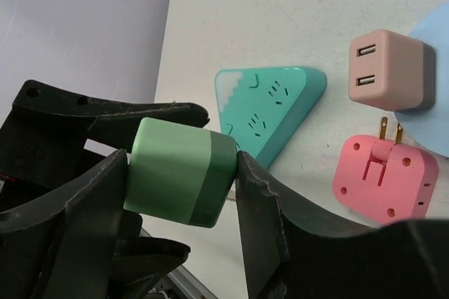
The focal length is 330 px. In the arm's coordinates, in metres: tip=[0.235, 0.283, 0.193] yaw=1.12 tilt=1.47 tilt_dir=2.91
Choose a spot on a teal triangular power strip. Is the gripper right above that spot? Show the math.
Teal triangular power strip: at (266, 106)
Going straight down, the gripper lands at: (404, 196)
Error right in the image ≈ -0.100 m
Error up in the image ≈ 0.108 m
Image right, in the arm's axes = (cos(yaw), sin(yaw)) = (cos(1.12), sin(1.12)) = (0.436, 0.900)
Image up, in the arm's axes = (-sin(yaw), cos(yaw)) = (-0.900, 0.436)
Move = error right × image right + error up × image up = -0.100 × (0.436, 0.900) + 0.108 × (-0.900, 0.436) = (-0.141, -0.043) m
New position = tip + move = (0.235, 0.283) + (-0.141, -0.043) = (0.094, 0.240) m
Distance to move = √((-0.141)² + (-0.043)²) = 0.147 m
Lined up (within 0.02 m)? 0.147 ≥ 0.02, so no
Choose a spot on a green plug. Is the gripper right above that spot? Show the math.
Green plug: at (178, 170)
Going straight down, the gripper lands at: (404, 196)
Error right in the image ≈ 0.012 m, after correcting for the viewing angle (in raw pixels, the point is left of the landing spot)
Error up in the image ≈ -0.009 m, after correcting for the viewing angle (in raw pixels, the point is above the landing spot)
Image right, in the arm's axes = (cos(yaw), sin(yaw)) = (cos(1.12), sin(1.12)) = (0.436, 0.900)
Image up, in the arm's axes = (-sin(yaw), cos(yaw)) = (-0.900, 0.436)
Move = error right × image right + error up × image up = 0.012 × (0.436, 0.900) + (-0.009) × (-0.900, 0.436) = (0.013, 0.007) m
New position = tip + move = (0.235, 0.283) + (0.013, 0.007) = (0.248, 0.290) m
Distance to move = √(0.013² + 0.007²) = 0.015 m
Lined up (within 0.02 m)? 0.015 < 0.02, so yes
